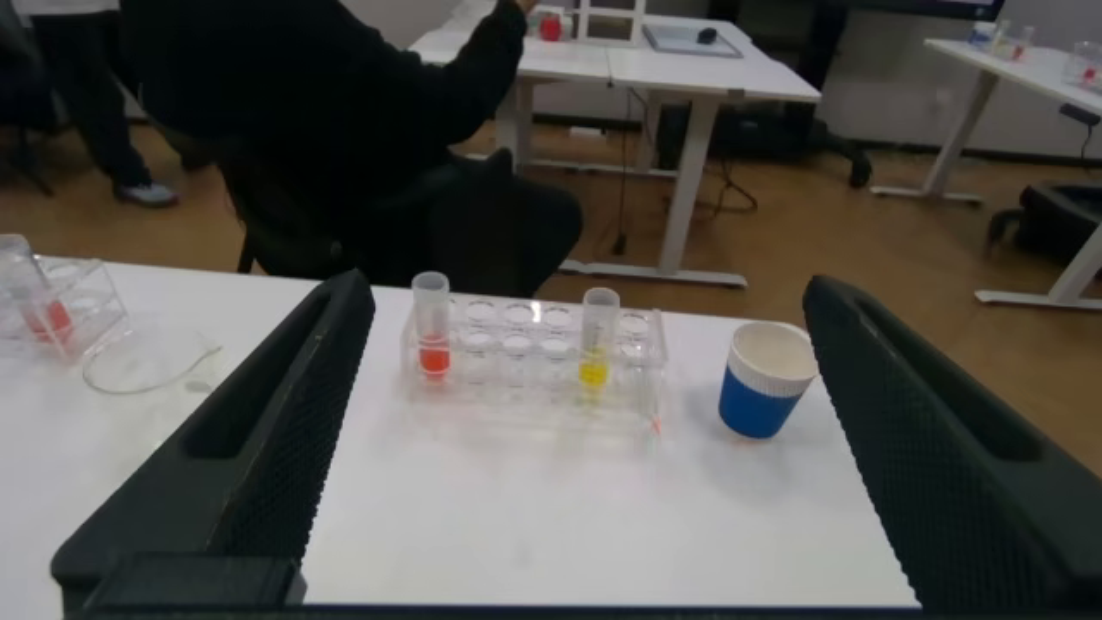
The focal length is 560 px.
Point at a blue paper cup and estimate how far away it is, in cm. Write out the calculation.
Location: (770, 372)
Edge pixels: (759, 437), (780, 326)
Span in pixels = √((780 - 759)² + (437 - 326)²) = 113 px
Actual span ≈ 10.2 cm
Distance = focal length × actual span / span in pixels = 560 × 10.2 / 113 = 50.5 cm
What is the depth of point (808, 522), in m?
0.449
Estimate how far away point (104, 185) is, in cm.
232.5
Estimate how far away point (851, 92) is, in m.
3.068
